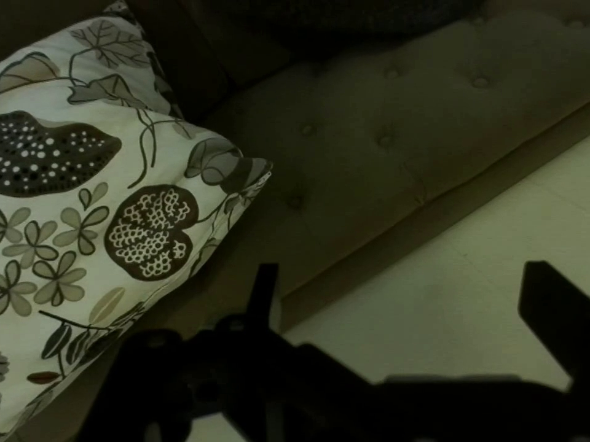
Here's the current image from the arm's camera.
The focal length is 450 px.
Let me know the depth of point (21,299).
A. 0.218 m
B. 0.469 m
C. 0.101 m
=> B
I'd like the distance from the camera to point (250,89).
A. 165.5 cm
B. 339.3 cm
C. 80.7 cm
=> C
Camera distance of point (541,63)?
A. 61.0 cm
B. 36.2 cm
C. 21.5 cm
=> A
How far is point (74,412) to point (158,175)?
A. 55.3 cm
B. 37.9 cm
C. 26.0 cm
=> B
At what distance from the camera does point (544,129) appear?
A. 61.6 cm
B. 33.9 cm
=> A
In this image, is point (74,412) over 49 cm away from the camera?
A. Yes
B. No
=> A
